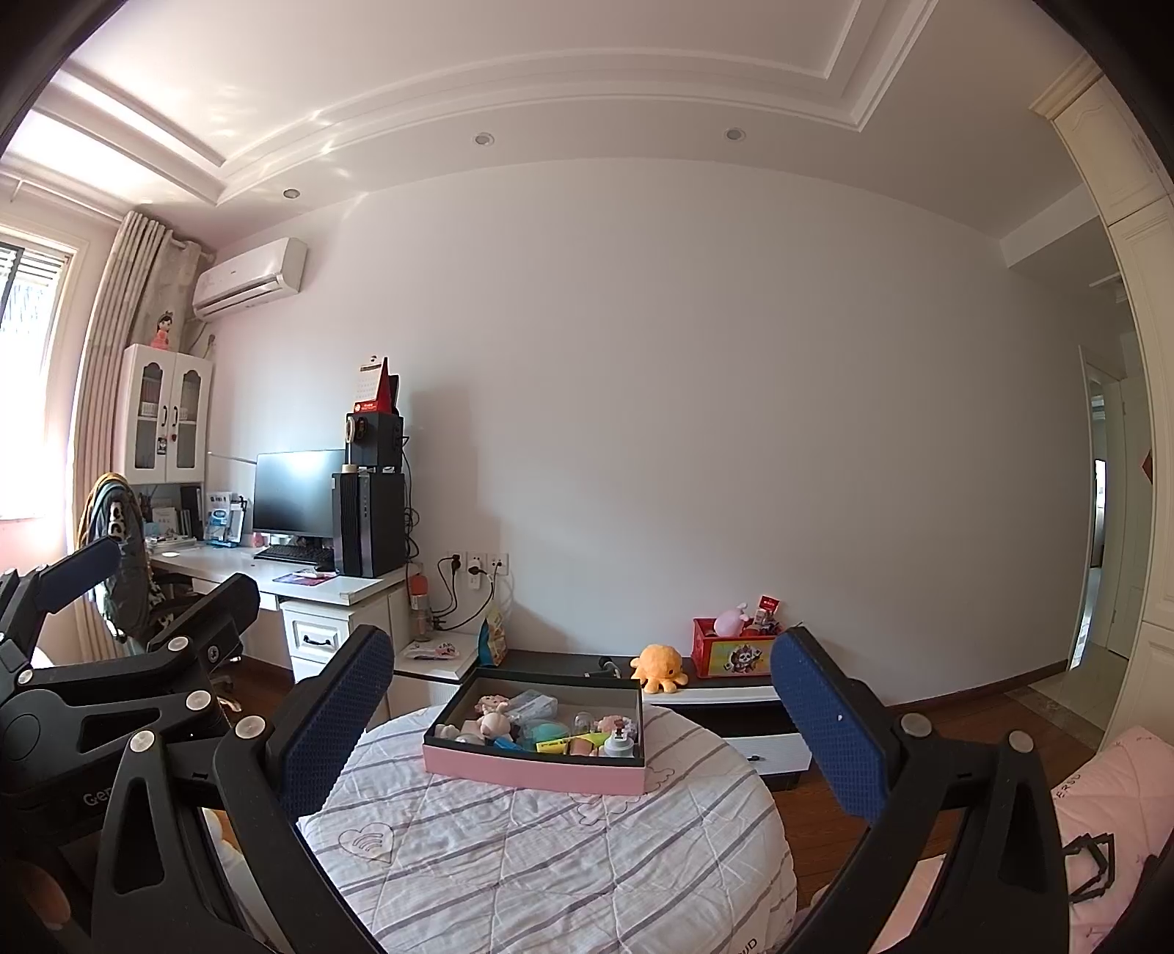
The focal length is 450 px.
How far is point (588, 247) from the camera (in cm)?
167.9
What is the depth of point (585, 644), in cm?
170.8
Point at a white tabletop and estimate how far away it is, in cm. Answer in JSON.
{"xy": [323, 582], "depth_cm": 133.0}
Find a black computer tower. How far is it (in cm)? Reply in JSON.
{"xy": [368, 523], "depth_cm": 142.7}
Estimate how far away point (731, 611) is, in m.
1.528
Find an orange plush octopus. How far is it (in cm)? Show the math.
Pixel: (657, 665)
Edge pixels: (631, 671), (683, 667)
Size in pixels = sqrt((683 - 631)^2 + (671 - 667)^2) = 52 px
True size ≈ 17.1 cm
Depth = focal length * true size / size in pixels = 450 * 17.1 / 52 = 148.0 cm
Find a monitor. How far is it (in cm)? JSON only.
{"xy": [299, 491], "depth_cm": 164.0}
